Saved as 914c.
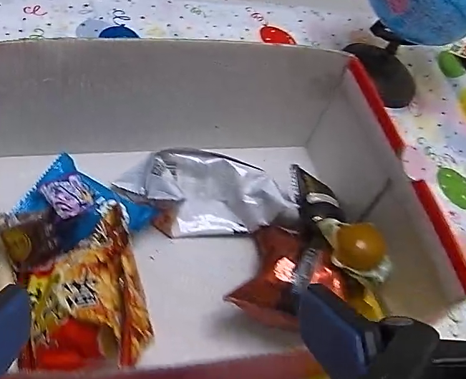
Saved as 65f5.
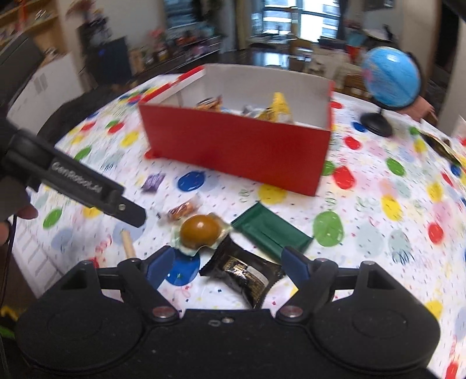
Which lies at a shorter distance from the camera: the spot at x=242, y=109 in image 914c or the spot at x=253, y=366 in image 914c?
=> spot at x=253, y=366 in image 914c
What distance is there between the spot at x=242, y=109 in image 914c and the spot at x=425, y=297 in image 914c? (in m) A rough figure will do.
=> 0.20
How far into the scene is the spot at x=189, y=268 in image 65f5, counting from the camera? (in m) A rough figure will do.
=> 0.23
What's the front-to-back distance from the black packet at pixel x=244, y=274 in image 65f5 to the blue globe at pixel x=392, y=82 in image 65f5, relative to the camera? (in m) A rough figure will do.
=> 0.09
